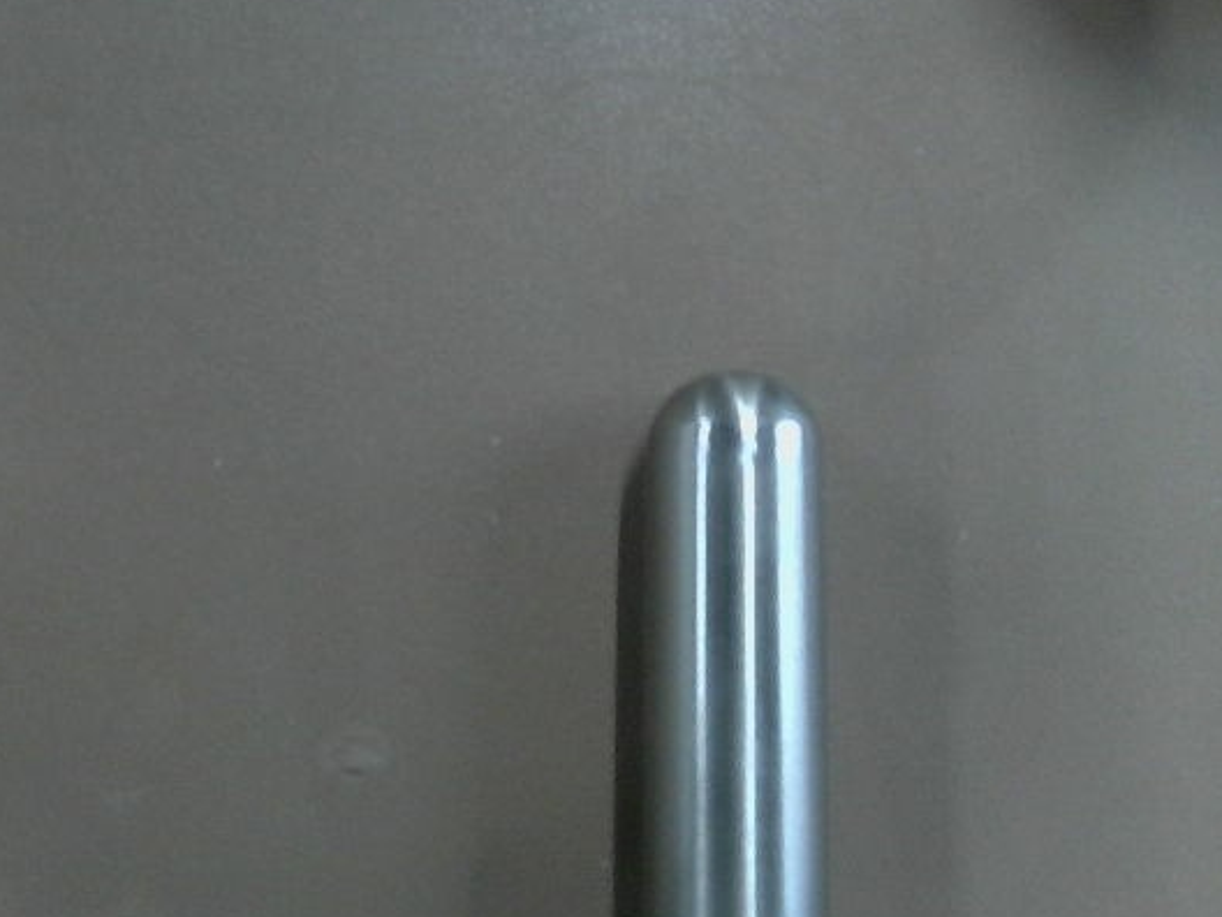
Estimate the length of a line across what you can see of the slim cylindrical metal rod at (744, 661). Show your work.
Actual span: about 2.5 cm
Endpoints: (637, 661), (822, 661)
Span in the image = 822 - 637 = 185 px
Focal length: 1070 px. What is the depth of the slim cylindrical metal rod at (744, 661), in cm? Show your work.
Distance from the camera = focal length * actual span / span in the image = 1070 * 2.5 / 185 = 14.5 cm
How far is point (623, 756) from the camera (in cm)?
15.5
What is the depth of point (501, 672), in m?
0.156
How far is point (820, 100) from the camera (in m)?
0.167
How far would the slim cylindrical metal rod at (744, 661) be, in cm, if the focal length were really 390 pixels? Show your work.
Distance from the camera = focal length * actual span / span in the image = 390 * 2.5 / 185 = 5.3 cm
